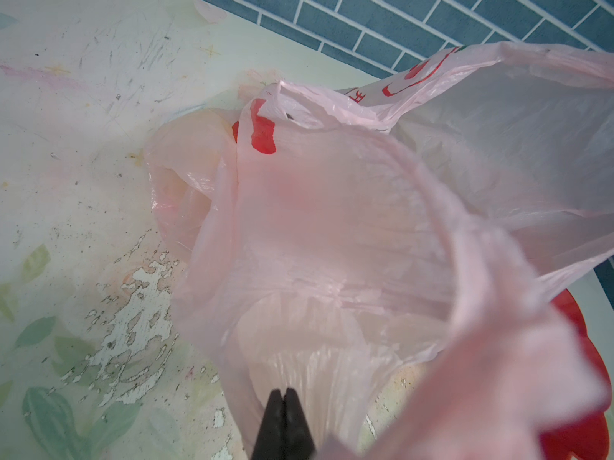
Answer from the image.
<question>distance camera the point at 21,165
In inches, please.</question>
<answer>8.7 in or so.</answer>
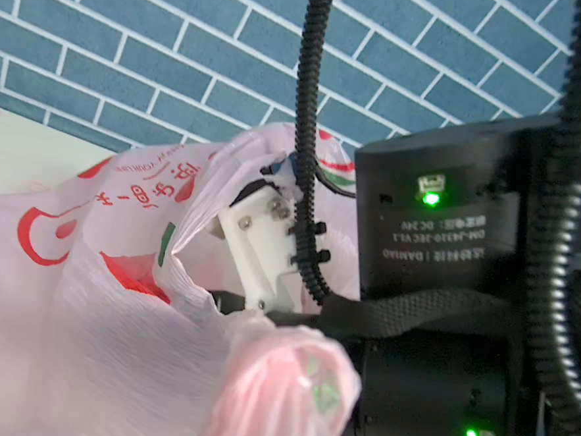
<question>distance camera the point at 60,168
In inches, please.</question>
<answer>19.4 in or so.</answer>
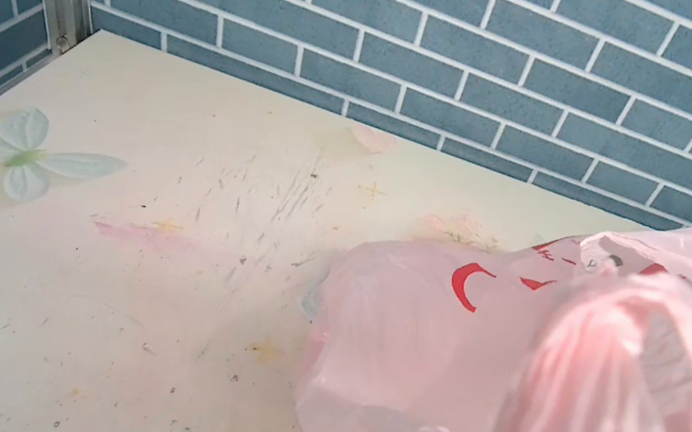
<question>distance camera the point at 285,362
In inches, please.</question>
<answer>15.3 in or so.</answer>
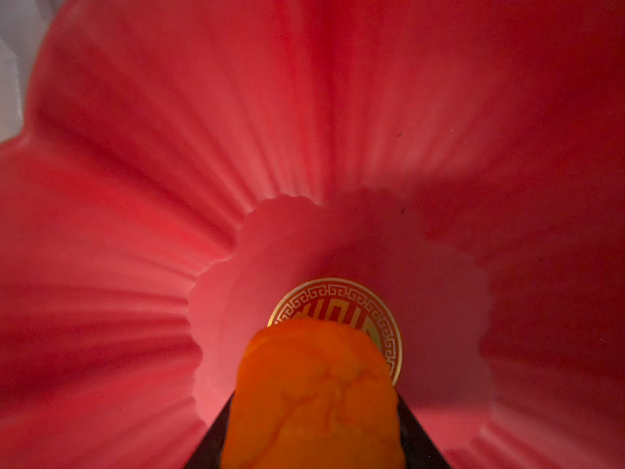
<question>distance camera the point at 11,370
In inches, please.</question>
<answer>3.3 in or so.</answer>
